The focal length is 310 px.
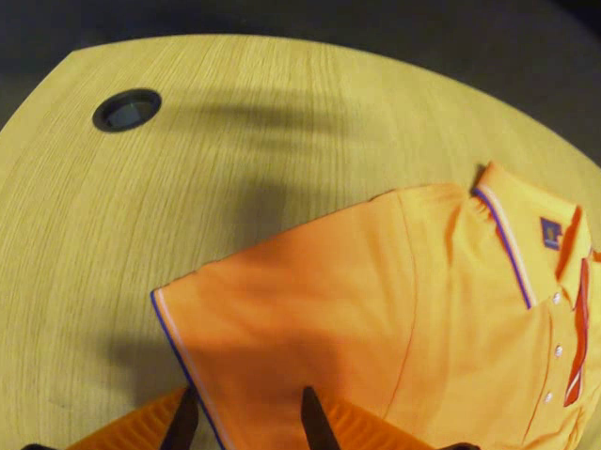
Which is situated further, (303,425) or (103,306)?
(103,306)

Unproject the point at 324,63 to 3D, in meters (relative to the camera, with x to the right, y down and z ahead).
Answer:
(0.031, -0.183, 0.260)

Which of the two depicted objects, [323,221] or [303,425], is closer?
[303,425]

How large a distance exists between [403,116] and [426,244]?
0.13m

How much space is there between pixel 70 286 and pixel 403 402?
0.709ft

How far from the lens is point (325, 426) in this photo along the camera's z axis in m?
0.10

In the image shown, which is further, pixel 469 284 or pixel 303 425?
pixel 469 284

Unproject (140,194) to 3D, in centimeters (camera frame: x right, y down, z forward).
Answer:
(-10.0, -2.5, 17.2)

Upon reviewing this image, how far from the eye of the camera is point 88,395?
0.11m

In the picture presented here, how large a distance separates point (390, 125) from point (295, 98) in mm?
80

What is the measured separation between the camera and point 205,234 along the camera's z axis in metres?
0.17

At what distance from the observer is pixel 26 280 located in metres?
0.13

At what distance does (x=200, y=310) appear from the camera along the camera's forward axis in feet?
0.47

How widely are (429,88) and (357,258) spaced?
0.24 m

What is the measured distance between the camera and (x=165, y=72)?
0.23m

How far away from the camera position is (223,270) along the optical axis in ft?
0.51

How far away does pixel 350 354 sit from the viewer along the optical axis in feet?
0.48

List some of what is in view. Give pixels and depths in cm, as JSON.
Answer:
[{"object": "pale wooden tabletop", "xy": [96, 241], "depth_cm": 15.4}, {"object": "orange short-sleeved polo shirt", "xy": [397, 318], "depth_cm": 15.9}]
